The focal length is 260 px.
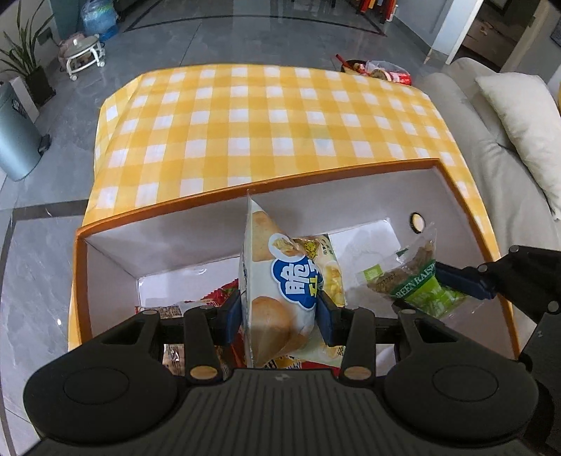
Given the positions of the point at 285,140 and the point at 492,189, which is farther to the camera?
the point at 492,189

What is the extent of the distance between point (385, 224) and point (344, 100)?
23.0 centimetres

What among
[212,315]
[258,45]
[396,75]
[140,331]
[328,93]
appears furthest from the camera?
[258,45]

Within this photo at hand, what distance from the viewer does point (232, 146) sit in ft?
1.034

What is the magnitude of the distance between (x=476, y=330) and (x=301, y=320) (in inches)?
7.36

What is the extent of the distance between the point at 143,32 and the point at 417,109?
1934 mm

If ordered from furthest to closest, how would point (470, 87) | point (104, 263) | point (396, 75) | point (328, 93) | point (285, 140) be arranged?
point (396, 75) → point (470, 87) → point (328, 93) → point (285, 140) → point (104, 263)

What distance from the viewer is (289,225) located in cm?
22.9

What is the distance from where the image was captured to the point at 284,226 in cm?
22.7

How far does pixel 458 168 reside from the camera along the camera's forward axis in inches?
14.32

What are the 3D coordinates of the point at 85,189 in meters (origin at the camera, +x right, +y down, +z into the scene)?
(-0.678, -0.155, 0.709)

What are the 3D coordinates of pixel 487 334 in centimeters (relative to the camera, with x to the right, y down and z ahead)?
(18.4, 8.9, 16.7)

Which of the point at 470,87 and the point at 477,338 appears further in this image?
the point at 470,87

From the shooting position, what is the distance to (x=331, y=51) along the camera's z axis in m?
1.272

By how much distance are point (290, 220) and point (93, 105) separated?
1271 mm

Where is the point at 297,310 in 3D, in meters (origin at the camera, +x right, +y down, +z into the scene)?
(0.008, 0.037, 0.124)

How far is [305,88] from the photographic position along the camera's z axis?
386mm

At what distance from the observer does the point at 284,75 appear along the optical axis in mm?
396

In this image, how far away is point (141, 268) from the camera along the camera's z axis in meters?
0.215

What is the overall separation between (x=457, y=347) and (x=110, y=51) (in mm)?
2021

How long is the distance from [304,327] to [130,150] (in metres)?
0.320

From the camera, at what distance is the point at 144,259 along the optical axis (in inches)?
7.87

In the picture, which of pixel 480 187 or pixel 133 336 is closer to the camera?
pixel 133 336
